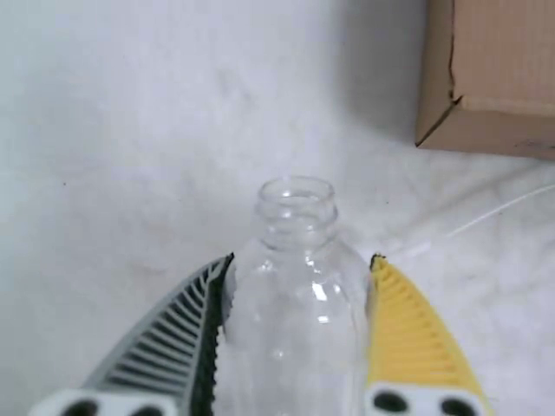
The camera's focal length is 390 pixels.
Say the depth of pixel (131, 89).
[A] 0.410 m [B] 0.882 m [C] 0.190 m
[C]
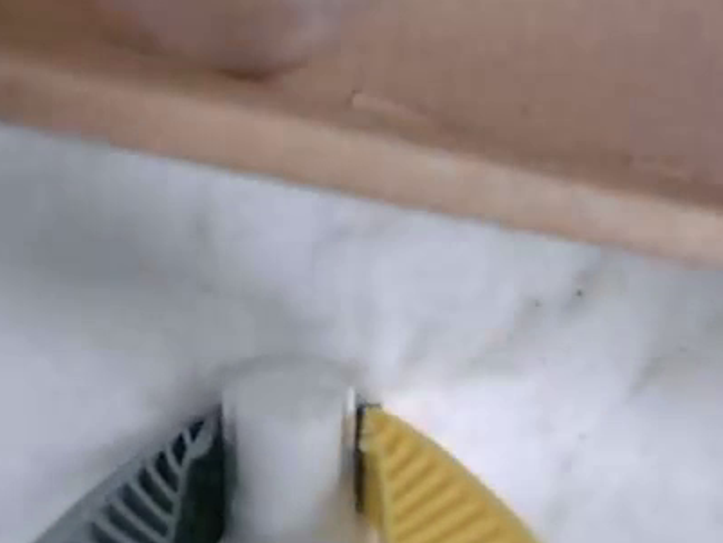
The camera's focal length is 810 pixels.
Say the depth of pixel (489, 67).
[A] 0.116 m [B] 0.071 m [C] 0.191 m [D] 0.312 m
[A]
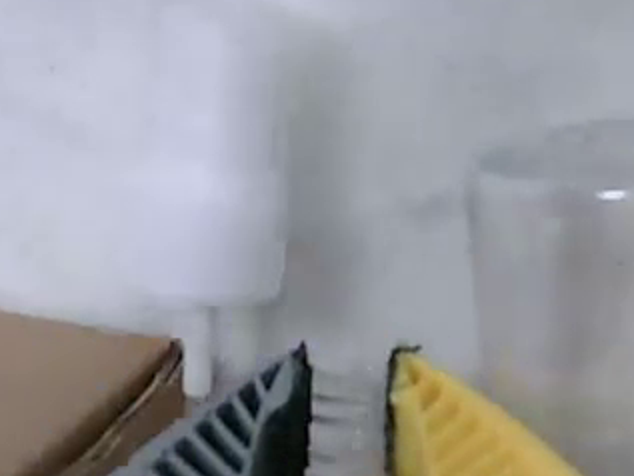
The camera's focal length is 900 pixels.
Say the depth of pixel (87, 329).
[A] 0.067 m [B] 0.165 m [C] 0.105 m
[B]
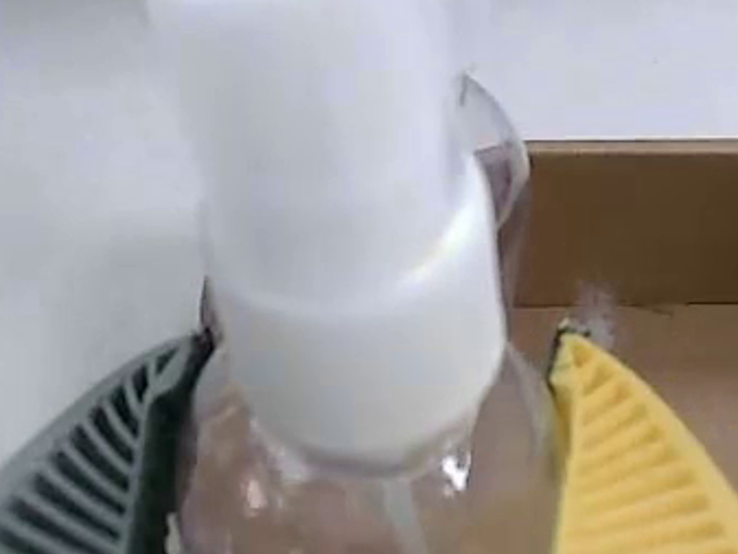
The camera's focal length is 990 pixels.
Say the depth of pixel (213, 397).
[A] 0.113 m [B] 0.054 m
[A]
